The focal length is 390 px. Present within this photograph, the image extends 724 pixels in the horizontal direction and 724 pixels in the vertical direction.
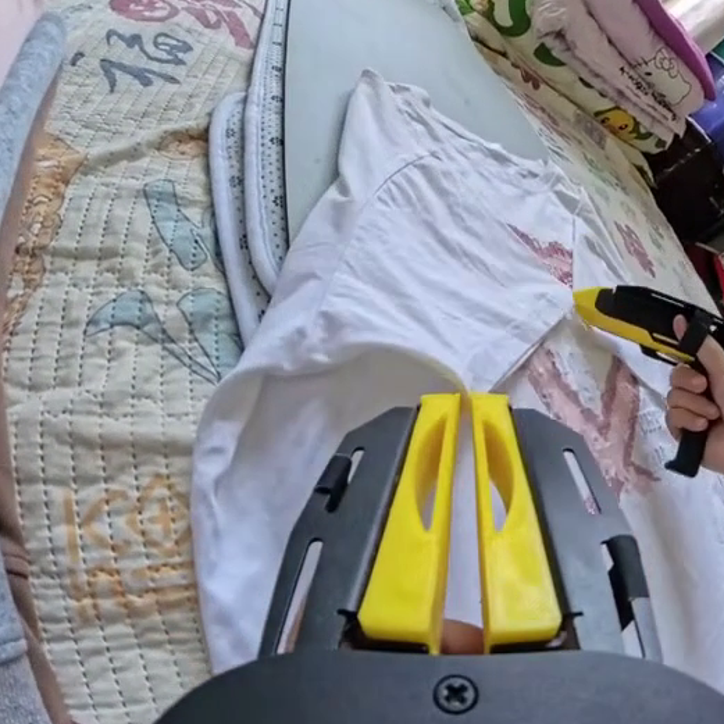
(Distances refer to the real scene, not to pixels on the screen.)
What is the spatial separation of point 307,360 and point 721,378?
0.904 ft

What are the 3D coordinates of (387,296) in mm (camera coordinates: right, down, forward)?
(14, -39, 231)

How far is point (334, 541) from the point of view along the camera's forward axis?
0.075 m

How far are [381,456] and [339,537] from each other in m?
0.024

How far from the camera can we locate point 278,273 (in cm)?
21.7

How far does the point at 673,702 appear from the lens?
0.029 meters

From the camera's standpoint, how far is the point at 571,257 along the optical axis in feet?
1.277

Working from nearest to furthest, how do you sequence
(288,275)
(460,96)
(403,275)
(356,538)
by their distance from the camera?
(356,538)
(288,275)
(403,275)
(460,96)

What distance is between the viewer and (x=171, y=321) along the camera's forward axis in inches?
7.72

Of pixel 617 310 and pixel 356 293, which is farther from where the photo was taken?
pixel 617 310

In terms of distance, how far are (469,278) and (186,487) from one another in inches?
8.94

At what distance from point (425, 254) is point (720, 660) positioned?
502 millimetres

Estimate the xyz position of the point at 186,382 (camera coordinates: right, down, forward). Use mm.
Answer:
(-86, 9, 186)

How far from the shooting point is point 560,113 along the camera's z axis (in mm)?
911

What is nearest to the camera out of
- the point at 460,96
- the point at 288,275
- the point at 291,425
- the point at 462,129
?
the point at 291,425

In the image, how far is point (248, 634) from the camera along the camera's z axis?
133 mm

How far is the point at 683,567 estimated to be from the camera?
24.4 centimetres

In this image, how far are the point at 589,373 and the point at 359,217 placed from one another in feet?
0.754

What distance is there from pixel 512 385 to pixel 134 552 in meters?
0.232

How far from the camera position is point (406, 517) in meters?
0.078

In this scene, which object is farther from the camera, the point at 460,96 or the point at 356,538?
the point at 460,96

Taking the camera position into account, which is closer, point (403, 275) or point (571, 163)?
point (403, 275)

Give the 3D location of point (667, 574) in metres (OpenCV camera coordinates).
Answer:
(0.252, 0.185, 0.230)
